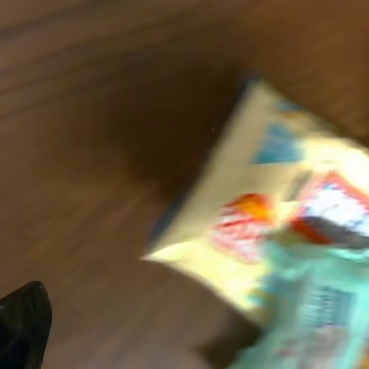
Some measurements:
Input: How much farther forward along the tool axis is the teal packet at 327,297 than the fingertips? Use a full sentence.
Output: Ignoring sideways offset, the teal packet at 327,297 is ahead of the fingertips along the tool axis by 7.8 centimeters.
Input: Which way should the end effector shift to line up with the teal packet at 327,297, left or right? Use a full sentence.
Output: To grasp the teal packet at 327,297, the jaws have to slide right.
